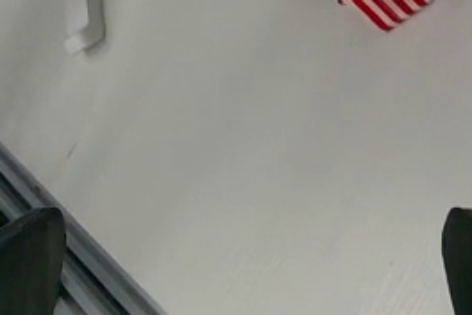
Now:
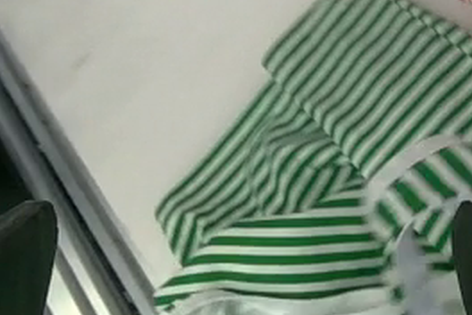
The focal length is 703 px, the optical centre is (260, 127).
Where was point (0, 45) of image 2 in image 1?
[7, 159]
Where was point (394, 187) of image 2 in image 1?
moved
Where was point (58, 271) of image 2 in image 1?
out of view
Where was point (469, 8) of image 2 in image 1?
[351, 11]
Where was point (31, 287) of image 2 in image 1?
on the gripper
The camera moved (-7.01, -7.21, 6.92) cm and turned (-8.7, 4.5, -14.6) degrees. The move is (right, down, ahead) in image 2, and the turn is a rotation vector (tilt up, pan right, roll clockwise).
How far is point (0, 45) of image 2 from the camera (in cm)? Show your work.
Match in image 1: (7, 159)
Lens distortion: small
With the camera's turn undone = (7, 159) rotated by (8.7, -4.5, 14.6) degrees = (-46, -23)
Parallax in y = -23 - 45 = -68 px
Pixels from centre = -23 - 127 = -150 px
Depth = (focal length * move down - pixels from centre * move ahead) / parallax = (703 * (-7.21) - (-150) * 6.92) / (-68) = (-5068.63 - (-1038)) / (-68) = -4030.63 / (-68) = 59.3 cm
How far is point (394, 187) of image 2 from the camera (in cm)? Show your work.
Match in image 1: it moved, so can't triangulate
Depth by eye ≈ 33.9 cm
